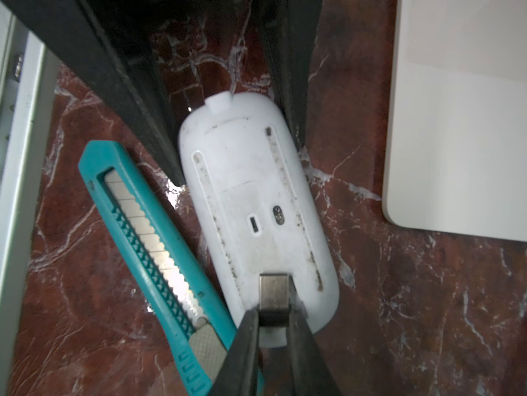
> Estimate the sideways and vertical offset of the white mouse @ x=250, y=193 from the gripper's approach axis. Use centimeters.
It's 1.1 centimeters left and 4.5 centimeters up.
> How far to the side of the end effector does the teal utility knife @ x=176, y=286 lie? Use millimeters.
It's 50 millimeters left.
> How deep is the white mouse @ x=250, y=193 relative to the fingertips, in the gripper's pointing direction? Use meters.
Estimated 0.024 meters.
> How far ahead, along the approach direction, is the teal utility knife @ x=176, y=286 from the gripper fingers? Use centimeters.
About 1.8 centimeters.
